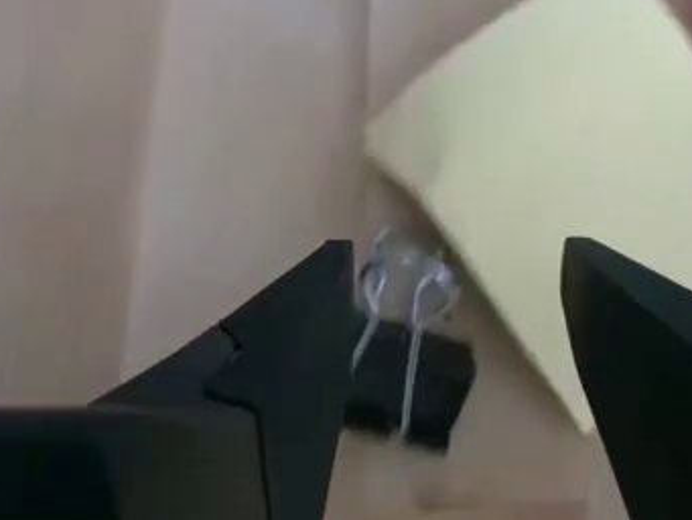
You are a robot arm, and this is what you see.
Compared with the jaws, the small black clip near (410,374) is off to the left.
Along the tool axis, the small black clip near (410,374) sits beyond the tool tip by 0.4 inches.
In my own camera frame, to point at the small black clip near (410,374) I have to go down.
